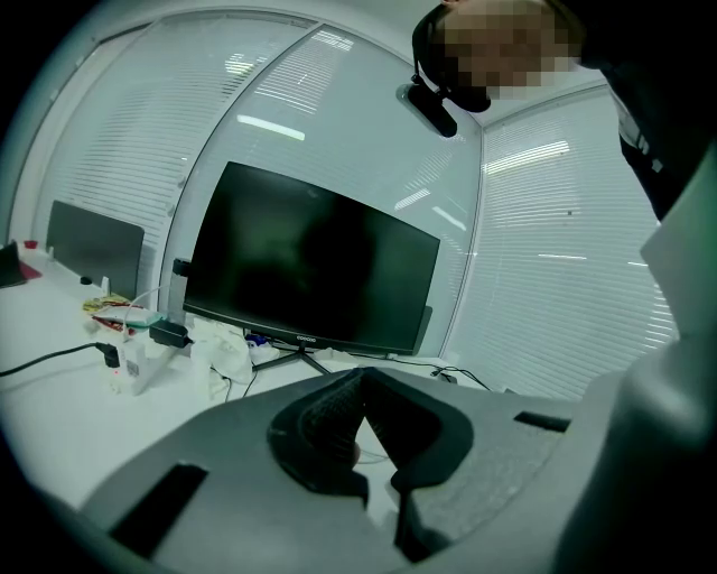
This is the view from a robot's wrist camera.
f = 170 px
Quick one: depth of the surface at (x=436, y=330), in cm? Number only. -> 81.3
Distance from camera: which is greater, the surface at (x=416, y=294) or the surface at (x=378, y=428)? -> surface at (x=416, y=294)
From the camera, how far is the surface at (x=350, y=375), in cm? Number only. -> 9.5
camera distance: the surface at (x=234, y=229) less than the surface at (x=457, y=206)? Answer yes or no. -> Yes
